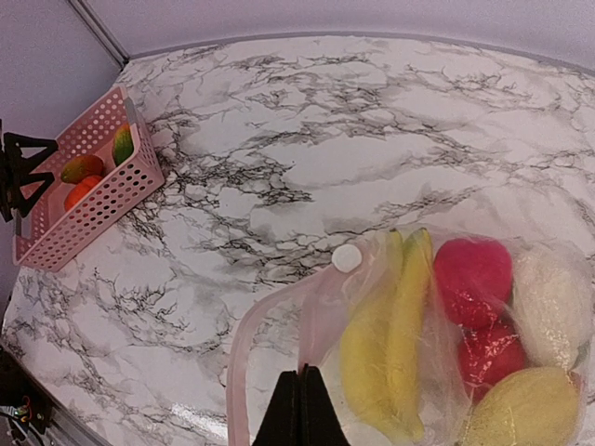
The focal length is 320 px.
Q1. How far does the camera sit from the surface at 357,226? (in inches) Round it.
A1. Looks like 14 in.

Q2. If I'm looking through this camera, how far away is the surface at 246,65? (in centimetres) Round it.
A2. 51 cm, roughly.

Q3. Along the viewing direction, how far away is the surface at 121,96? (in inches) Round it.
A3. The camera is 19 in from the surface at 121,96.

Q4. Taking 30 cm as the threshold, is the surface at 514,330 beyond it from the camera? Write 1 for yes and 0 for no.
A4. 0

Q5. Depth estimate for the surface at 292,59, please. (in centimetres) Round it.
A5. 49 cm, roughly.

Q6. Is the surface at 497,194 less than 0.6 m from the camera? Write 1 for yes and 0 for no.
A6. 1

